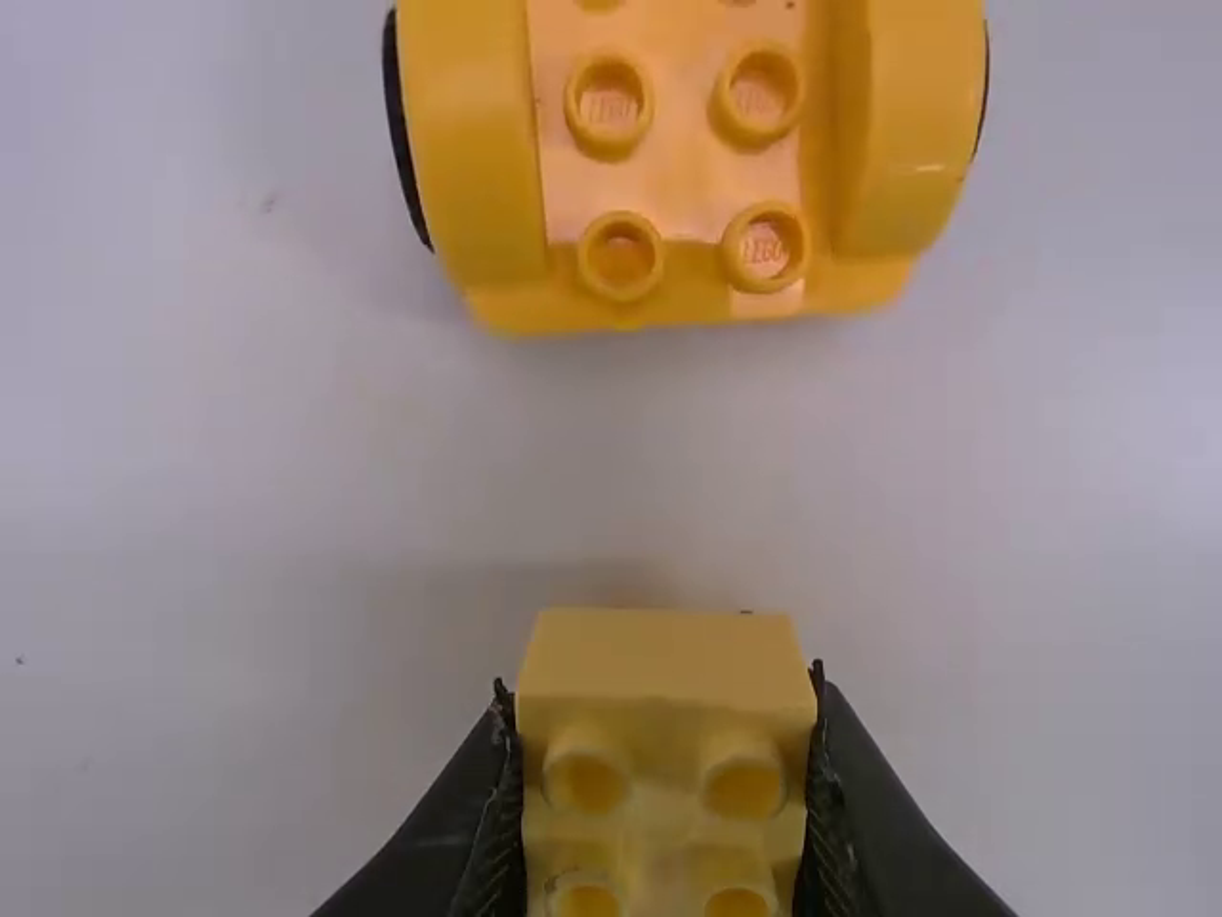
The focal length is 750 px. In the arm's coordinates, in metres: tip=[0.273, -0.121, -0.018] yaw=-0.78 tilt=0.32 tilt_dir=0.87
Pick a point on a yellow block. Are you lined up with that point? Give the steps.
Yellow block: at (667, 660)
Spot straight below the gripper: (631, 736)
Gap right in the image ~ 0.004 m
Gap up in the image ~ 0.013 m
Image right, in the arm's axes = (cos(yaw), sin(yaw)) = (cos(-0.78), sin(-0.78)) = (0.711, -0.703)
Image up, in the arm's axes = (-sin(yaw), cos(yaw)) = (0.703, 0.711)
Move = gap right * image right + gap up * image up = 0.004 * (0.711, -0.703) + 0.013 * (0.703, 0.711) = (0.012, 0.006) m
New position = tip + move = (0.273, -0.121) + (0.012, 0.006) = (0.285, -0.115) m
Length of the move = sqrt(0.012**2 + 0.006**2) = 0.013 m
Lined up (within 0.02 m)? 0.013 < 0.02, so yes
